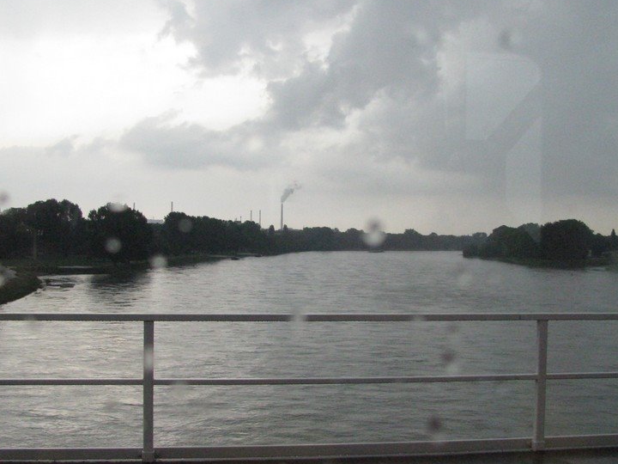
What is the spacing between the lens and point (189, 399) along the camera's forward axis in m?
19.2

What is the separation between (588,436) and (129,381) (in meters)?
2.76

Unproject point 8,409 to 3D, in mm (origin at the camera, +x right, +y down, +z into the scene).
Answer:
(-7487, 4424, 17932)

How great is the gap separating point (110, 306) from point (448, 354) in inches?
808

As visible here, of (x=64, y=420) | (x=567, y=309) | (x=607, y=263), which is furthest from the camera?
(x=607, y=263)

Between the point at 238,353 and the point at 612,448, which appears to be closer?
the point at 612,448

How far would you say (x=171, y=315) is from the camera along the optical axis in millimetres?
3716

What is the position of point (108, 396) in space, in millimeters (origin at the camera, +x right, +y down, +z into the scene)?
(-5616, 4619, 20081)

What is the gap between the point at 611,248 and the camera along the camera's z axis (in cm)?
6728

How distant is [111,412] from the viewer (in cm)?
1801

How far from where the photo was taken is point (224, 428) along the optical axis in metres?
16.1

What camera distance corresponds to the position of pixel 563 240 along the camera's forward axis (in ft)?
197

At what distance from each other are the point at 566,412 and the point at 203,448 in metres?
17.7

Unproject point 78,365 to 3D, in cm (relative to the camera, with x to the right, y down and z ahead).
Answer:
(-821, 477, 2560)

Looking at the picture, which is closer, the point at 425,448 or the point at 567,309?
the point at 425,448

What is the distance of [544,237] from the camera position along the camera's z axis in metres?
60.9

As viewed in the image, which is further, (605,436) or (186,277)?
(186,277)

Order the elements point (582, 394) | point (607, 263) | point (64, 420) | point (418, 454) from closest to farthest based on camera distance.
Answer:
point (418, 454), point (64, 420), point (582, 394), point (607, 263)

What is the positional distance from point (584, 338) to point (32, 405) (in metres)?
27.6

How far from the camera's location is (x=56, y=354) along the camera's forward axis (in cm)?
2892

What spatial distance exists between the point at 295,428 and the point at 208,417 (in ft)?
7.17

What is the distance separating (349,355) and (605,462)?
2386cm

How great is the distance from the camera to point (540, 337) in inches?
160
